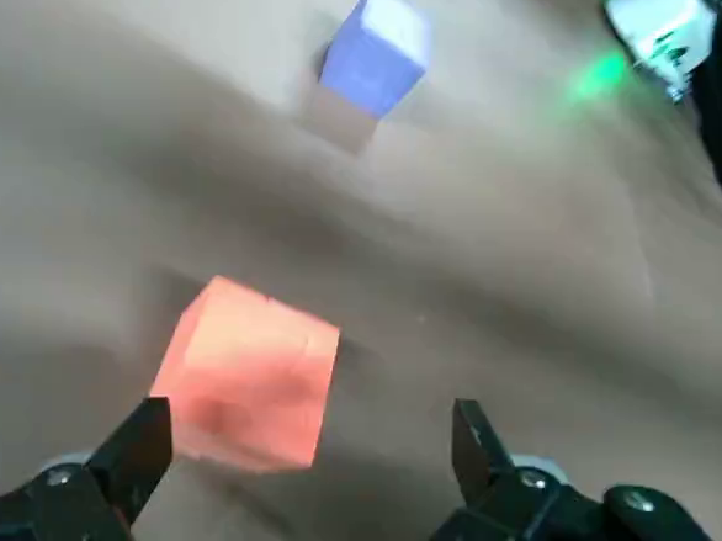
Suppose both were swapped for identical balls at the same spots. Which ball would appear larger, the purple block at pixel [376, 51] or the orange block at pixel [251, 367]?

the orange block

Suppose the photo is turned upside down. Does the orange block at pixel [251, 367] end up nearer the bottom than the purple block at pixel [376, 51]?

no

